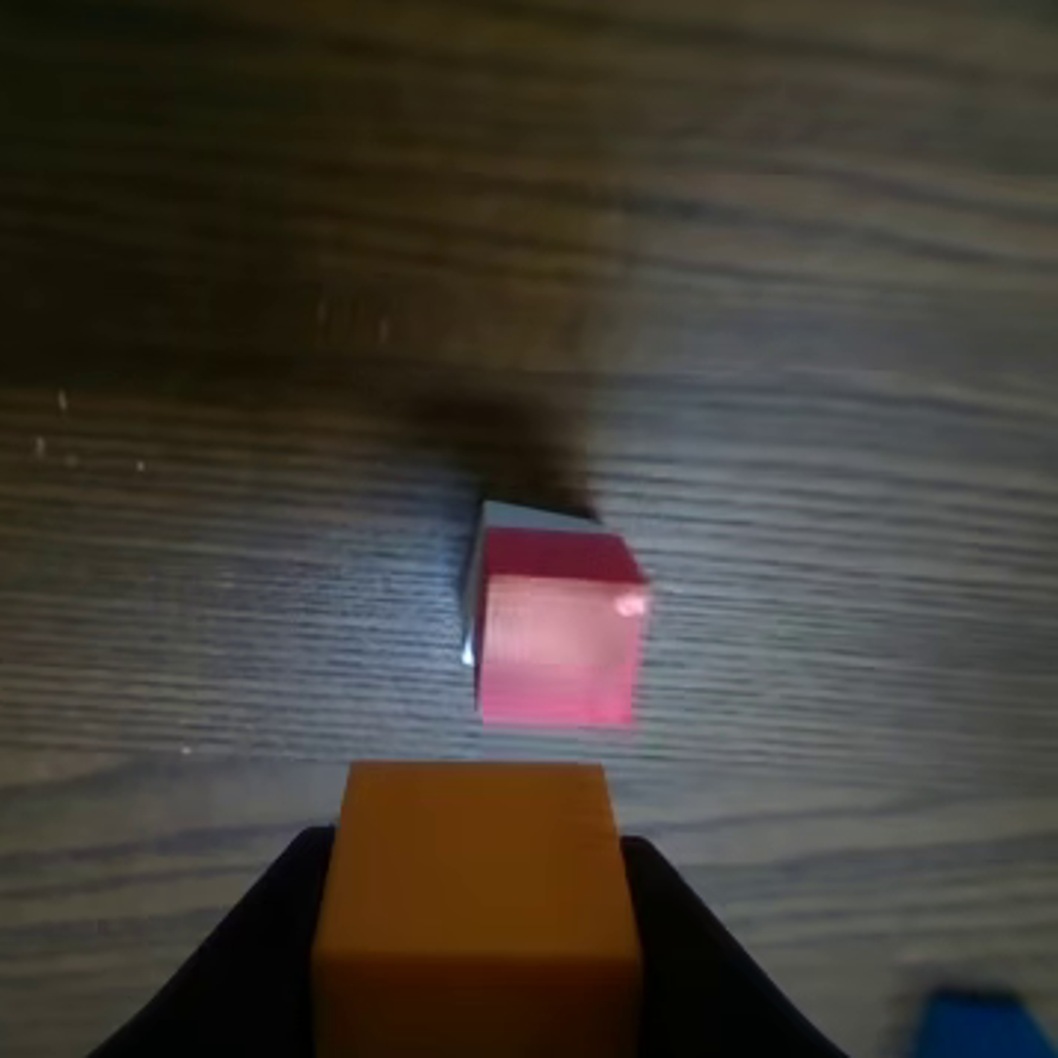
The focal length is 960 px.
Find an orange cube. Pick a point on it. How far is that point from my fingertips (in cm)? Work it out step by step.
Where the fingertips would meet: at (464, 891), depth ≈ 9.6 cm
Orange cube: at (472, 946), depth ≈ 7.3 cm
Ahead = object depth − fingertip depth = 7.3 − 9.6 = -2.3 cm
Right of the fingertips ≈ 0.1 cm
Down from the fingertips ≈ -0.4 cm
Straight-line distance = √(ahead² + right² + down²) = √((-2.3)² + 0.1² + (-0.4)²) = 2.3 cm
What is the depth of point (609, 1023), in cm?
7.4
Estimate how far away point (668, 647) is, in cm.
20.8
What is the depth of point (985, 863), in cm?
22.6
